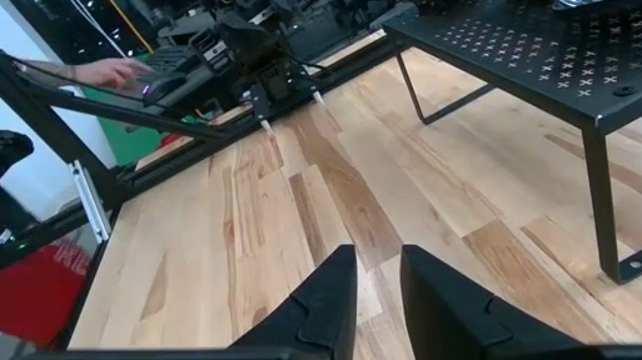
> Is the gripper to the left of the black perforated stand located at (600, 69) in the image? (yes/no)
Yes
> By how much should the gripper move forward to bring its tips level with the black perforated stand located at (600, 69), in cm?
Around 13.9 cm
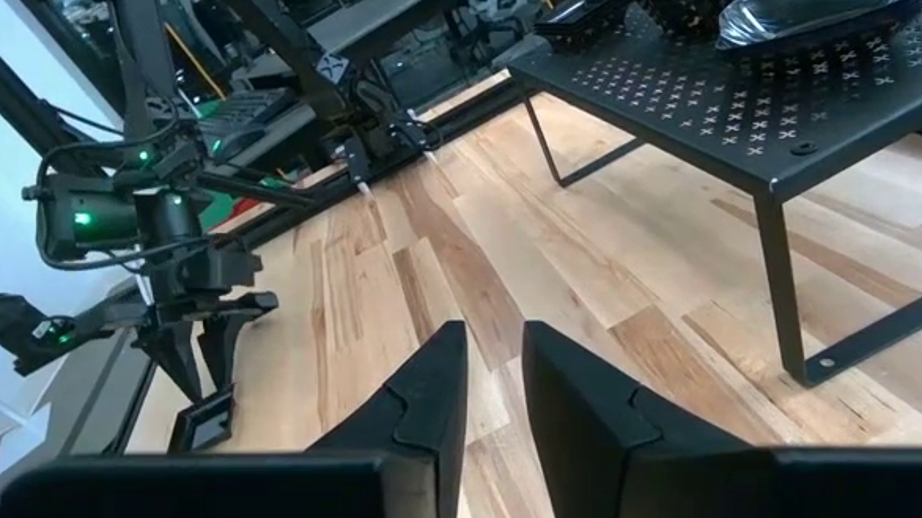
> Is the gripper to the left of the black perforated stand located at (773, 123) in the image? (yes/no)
Yes
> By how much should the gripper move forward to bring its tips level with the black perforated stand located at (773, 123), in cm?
Around 14.0 cm
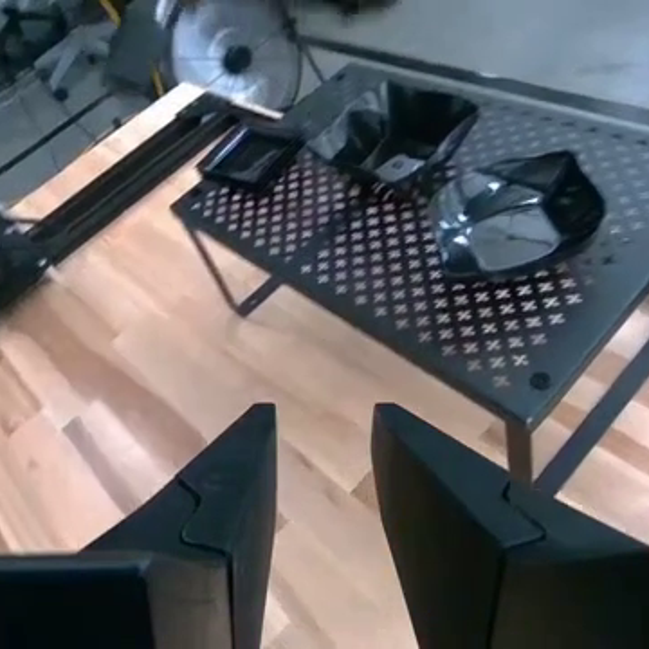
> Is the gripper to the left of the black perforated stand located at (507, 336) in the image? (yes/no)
Yes
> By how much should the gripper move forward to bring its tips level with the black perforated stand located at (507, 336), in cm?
Around 18.9 cm
